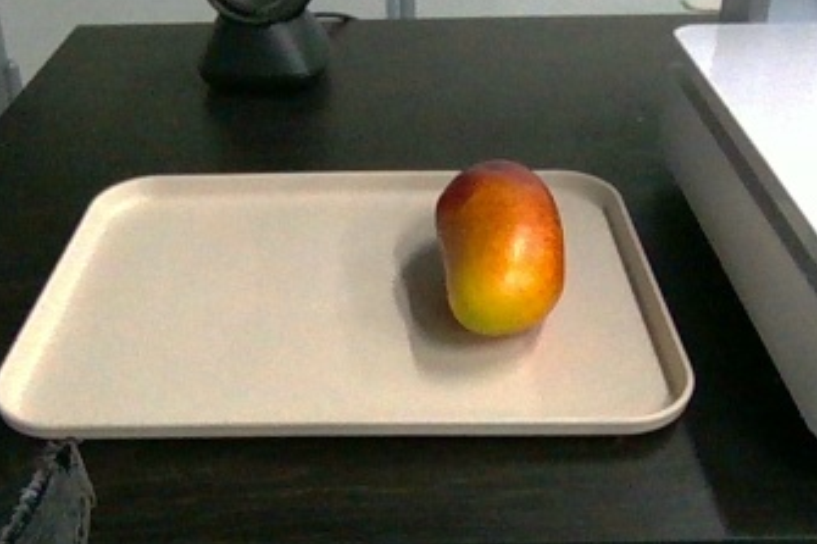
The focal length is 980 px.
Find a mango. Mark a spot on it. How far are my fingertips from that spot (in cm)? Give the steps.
Where the fingertips would meet: at (476, 455), depth ≈ 10.0 cm
Mango: at (496, 215), depth ≈ 45.0 cm
Forward = object depth − fingertip depth = 45.0 − 10.0 = 35.0 cm
Right of the fingertips ≈ 3.9 cm
Down from the fingertips ≈ -3.1 cm
Distance = √(forward² + right² + down²) = √(35.0² + 3.9² + (-3.1)²) = 35.4 cm
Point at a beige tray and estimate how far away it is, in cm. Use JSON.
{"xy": [213, 301], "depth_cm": 49.0}
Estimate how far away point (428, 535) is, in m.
0.364
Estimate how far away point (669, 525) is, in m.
0.363
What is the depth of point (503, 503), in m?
0.376
